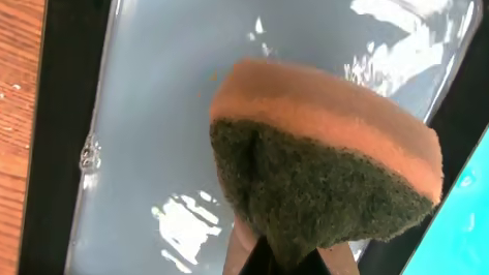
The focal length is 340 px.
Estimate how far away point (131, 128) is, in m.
0.187
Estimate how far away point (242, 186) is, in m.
0.078
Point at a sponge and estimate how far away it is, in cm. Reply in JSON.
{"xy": [328, 158], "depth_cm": 6.9}
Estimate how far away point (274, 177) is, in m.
0.072
